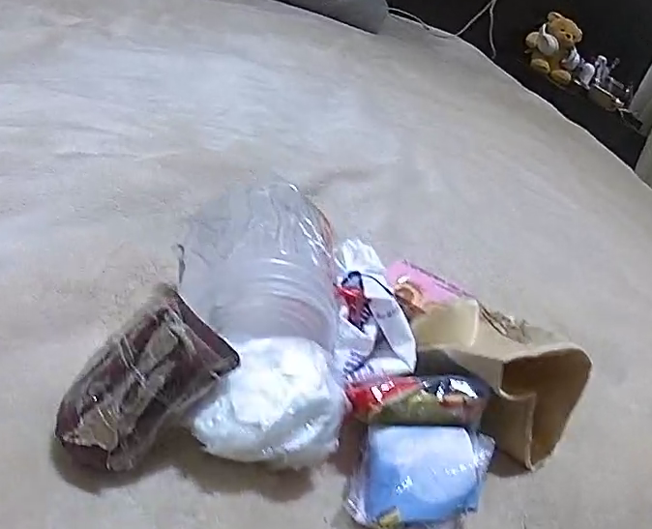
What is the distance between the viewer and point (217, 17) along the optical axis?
3.120 ft

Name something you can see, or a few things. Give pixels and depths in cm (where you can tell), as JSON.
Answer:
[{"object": "brown wrapper", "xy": [138, 396], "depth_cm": 17.4}, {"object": "clear crushed plastic bottle", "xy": [259, 265]}, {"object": "tan paper bag", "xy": [506, 367], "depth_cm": 23.1}, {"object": "light blue packet", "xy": [419, 478], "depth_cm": 21.0}]

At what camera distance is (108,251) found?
0.29m

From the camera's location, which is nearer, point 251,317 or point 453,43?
point 251,317

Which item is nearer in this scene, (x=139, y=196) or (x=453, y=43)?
(x=139, y=196)

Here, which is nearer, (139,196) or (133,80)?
(139,196)

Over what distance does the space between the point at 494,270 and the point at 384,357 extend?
21.5 cm

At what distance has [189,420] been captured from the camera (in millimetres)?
186

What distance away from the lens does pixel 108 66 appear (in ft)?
1.84

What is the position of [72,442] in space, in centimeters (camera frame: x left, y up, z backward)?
(7.9, -5.2, -16.8)

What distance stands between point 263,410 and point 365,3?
1457mm

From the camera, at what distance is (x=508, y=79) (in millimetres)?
1525

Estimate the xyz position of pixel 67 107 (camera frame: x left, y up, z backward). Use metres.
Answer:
(0.197, 0.133, -0.430)

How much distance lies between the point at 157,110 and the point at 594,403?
39.4 cm

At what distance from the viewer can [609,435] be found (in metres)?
0.32

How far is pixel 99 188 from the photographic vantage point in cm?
33.3

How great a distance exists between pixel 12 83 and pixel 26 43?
0.509ft

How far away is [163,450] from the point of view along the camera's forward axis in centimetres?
19.5
